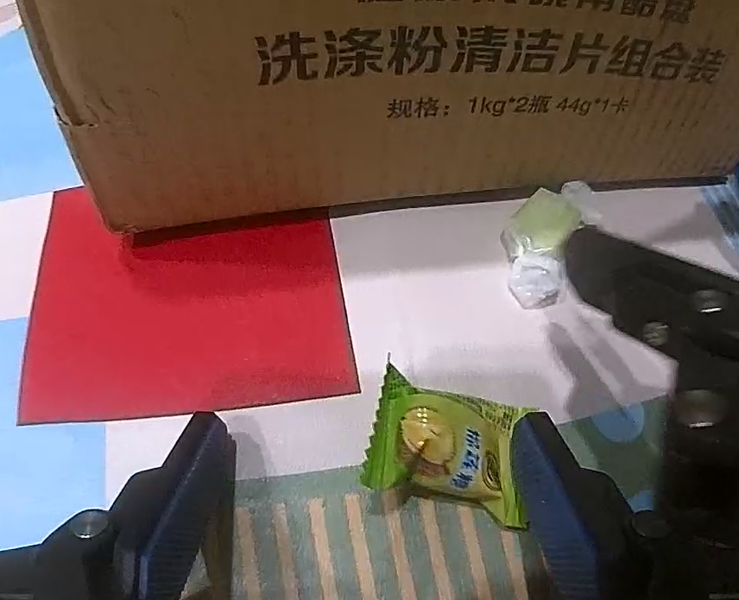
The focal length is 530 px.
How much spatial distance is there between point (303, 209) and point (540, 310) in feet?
0.25

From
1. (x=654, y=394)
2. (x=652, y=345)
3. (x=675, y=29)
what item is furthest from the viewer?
(x=654, y=394)

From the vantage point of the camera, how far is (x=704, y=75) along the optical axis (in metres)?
0.13

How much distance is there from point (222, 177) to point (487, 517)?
0.11 m

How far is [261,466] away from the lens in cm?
12.1

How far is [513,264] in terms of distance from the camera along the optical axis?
15.0 cm

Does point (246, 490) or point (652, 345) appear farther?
point (246, 490)

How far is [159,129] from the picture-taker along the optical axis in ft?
0.38

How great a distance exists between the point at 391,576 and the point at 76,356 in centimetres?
10.2

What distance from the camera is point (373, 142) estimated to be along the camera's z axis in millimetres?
135

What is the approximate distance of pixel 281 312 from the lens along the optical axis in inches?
5.66

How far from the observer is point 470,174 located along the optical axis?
0.15 metres

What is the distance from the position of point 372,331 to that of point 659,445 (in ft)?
0.28

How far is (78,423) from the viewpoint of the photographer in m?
0.12

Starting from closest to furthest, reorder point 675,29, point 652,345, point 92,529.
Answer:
point 92,529
point 652,345
point 675,29

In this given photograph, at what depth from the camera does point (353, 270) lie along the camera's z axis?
151mm

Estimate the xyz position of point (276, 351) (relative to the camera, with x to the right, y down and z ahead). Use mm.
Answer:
(-24, 14, 138)

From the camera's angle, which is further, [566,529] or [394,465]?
[394,465]

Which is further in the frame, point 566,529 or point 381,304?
point 381,304

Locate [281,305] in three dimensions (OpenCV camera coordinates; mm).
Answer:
(-24, 1, 145)

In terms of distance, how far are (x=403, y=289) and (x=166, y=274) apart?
2.74 inches

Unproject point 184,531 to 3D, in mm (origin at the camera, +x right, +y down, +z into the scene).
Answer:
(-34, 43, 87)

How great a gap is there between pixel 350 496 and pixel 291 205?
81 mm
